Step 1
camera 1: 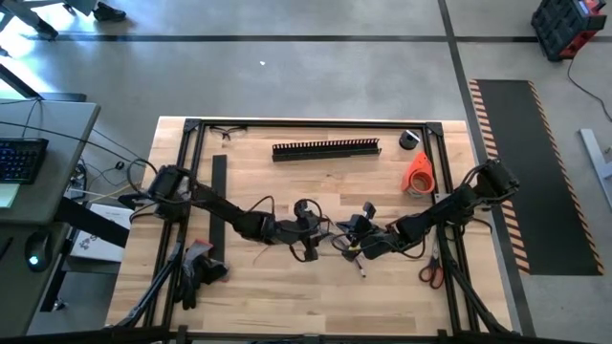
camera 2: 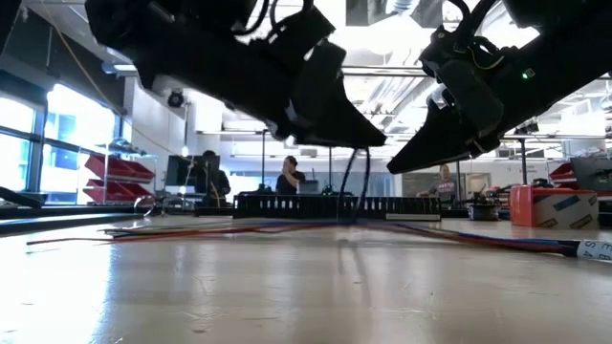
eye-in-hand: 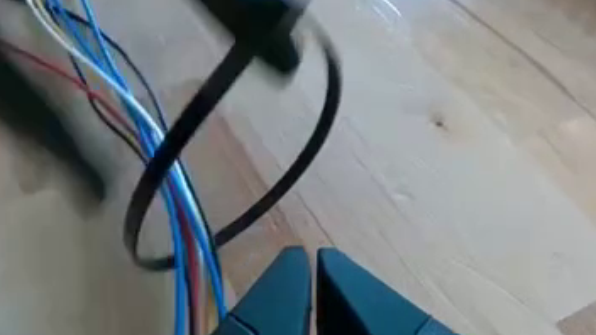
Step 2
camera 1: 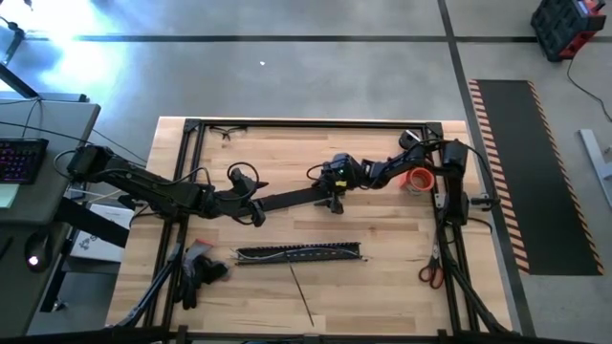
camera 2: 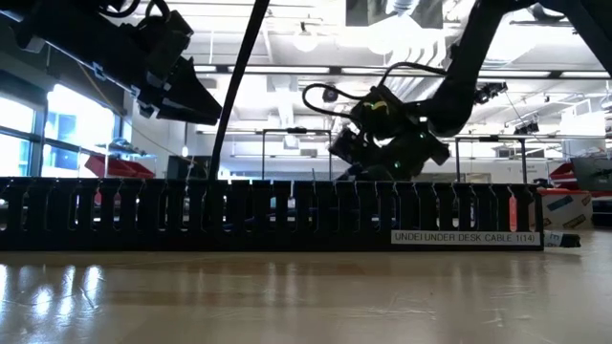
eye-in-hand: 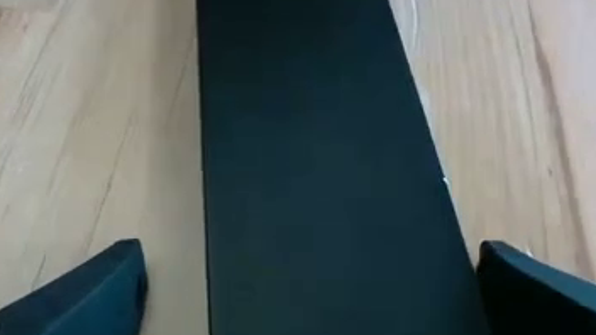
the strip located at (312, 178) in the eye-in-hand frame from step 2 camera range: 10.4cm.
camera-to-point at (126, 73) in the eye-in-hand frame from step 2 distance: 13.4cm.
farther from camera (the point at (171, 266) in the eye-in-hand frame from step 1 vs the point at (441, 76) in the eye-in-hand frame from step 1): The point at (441, 76) in the eye-in-hand frame from step 1.
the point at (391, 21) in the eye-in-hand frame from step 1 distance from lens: 28.1cm.
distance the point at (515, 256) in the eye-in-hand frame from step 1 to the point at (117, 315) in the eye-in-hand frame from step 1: 13.5cm.
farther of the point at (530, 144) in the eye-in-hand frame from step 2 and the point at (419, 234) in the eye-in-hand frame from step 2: The point at (530, 144) in the eye-in-hand frame from step 2.
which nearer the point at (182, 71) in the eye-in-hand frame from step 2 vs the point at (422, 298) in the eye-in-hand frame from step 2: The point at (422, 298) in the eye-in-hand frame from step 2.
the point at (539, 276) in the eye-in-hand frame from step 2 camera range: 9.1cm.
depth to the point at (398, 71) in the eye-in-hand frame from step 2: 12.1cm.
